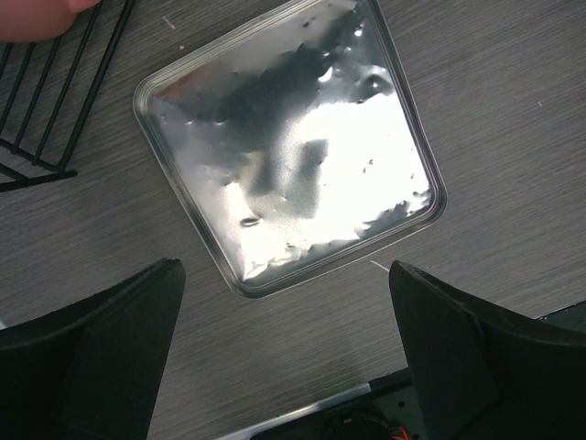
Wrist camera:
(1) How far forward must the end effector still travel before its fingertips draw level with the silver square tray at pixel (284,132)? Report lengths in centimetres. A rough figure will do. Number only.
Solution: 14
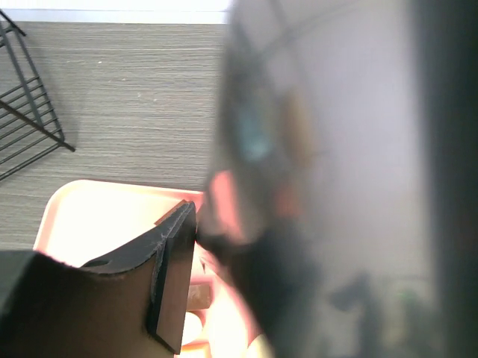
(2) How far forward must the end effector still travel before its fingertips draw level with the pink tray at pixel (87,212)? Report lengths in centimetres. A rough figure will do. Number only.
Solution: 8
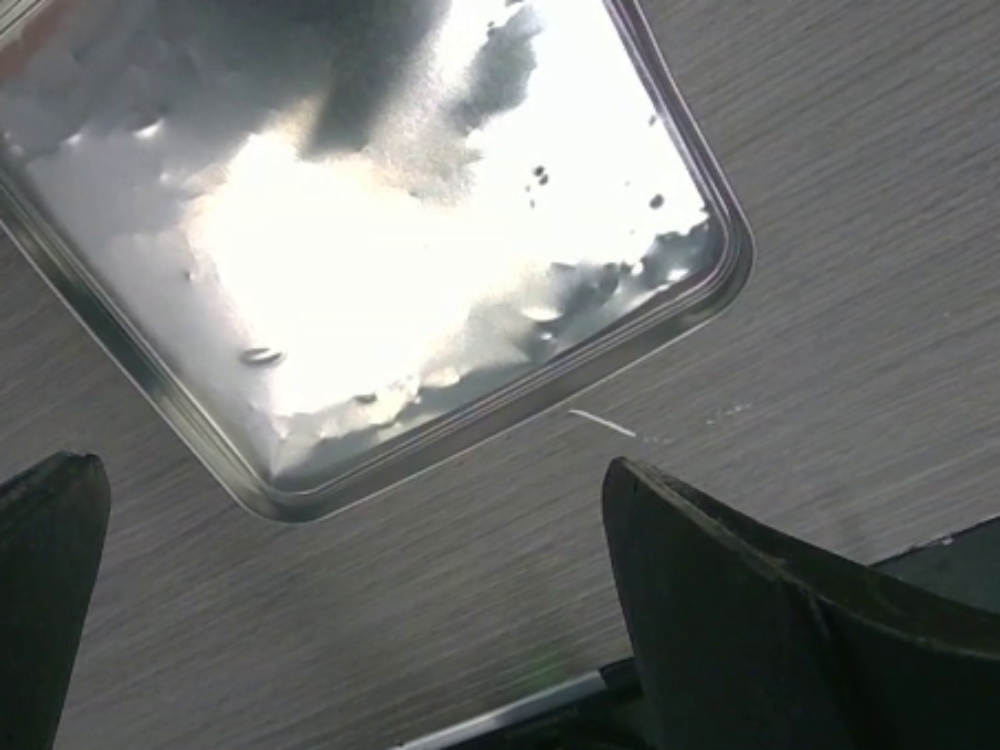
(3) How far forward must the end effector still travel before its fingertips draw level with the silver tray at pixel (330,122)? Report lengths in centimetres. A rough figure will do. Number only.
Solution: 13
